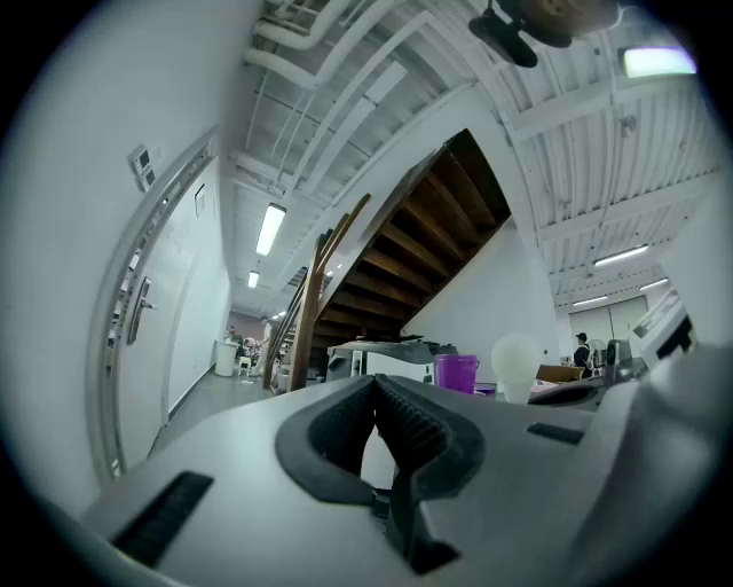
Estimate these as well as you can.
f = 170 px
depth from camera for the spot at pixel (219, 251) Estimated at 1.93 meters.
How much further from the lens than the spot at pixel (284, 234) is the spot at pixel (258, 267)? By about 1.09 meters.
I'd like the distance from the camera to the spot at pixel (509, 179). Depth: 1.08 meters.
